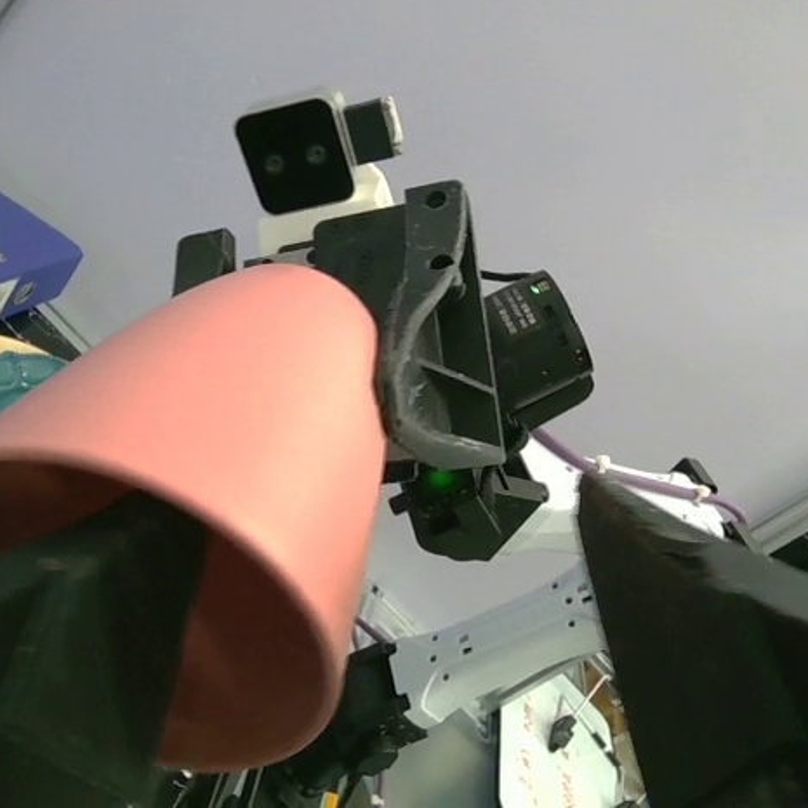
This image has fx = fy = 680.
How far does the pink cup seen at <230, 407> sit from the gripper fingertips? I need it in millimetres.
50 mm.
